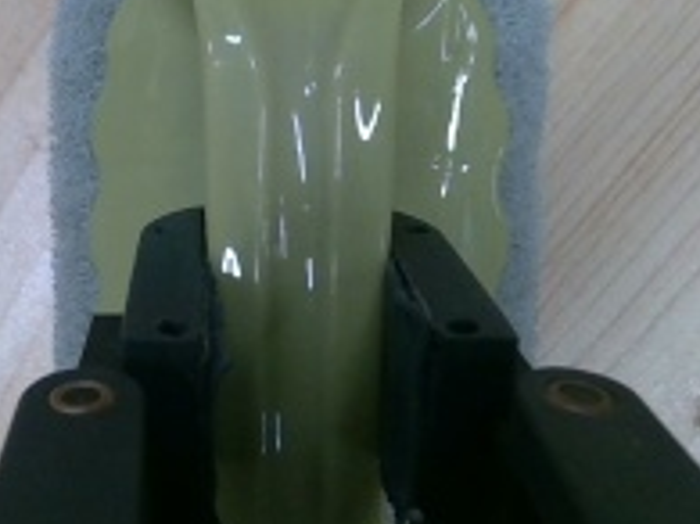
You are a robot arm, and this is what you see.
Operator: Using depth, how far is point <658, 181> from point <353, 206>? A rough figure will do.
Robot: Approximately 9 cm.
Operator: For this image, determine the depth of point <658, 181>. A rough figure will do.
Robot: Approximately 15 cm.
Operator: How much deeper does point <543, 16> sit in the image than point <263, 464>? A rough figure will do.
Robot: Approximately 6 cm.
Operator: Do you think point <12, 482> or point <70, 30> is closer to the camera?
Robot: Point <12, 482>.
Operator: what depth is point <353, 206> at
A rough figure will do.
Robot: Approximately 9 cm.
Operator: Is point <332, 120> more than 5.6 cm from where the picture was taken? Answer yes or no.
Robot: Yes.
